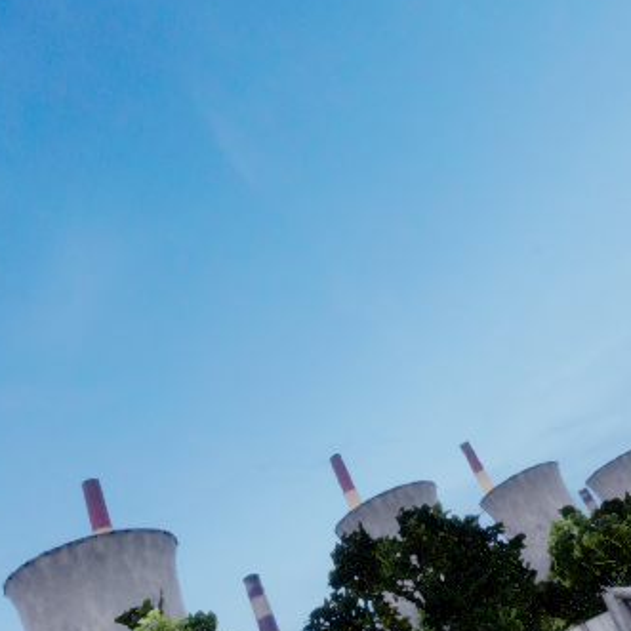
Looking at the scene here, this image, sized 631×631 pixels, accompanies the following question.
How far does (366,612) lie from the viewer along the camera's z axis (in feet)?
58.7

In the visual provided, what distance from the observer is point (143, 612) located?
14.8 metres

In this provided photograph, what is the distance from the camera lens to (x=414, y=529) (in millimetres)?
19822

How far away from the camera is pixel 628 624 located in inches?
731

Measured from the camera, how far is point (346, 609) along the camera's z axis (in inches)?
707
